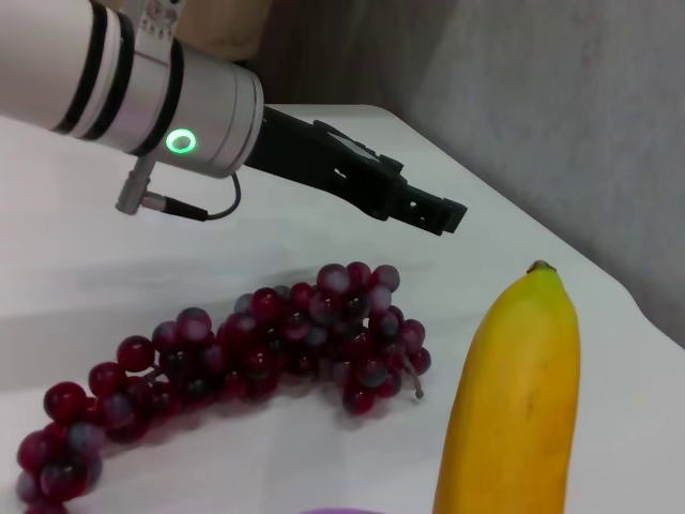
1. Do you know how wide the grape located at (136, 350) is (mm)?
18 mm
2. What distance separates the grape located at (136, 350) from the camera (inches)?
13.4 in
